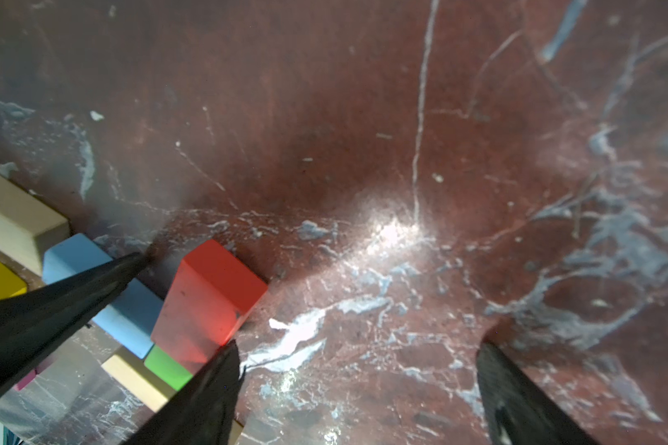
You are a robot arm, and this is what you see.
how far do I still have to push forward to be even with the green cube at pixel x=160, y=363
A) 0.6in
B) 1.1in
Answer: B
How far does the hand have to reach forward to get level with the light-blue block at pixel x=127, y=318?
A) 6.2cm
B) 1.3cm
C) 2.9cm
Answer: C
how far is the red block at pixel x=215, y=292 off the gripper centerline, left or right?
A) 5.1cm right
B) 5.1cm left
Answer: B
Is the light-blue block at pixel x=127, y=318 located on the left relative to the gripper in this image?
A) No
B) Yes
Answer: B
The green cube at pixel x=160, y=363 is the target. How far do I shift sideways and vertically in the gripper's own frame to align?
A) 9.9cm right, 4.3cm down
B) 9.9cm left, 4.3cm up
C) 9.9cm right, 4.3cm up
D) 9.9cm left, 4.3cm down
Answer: D
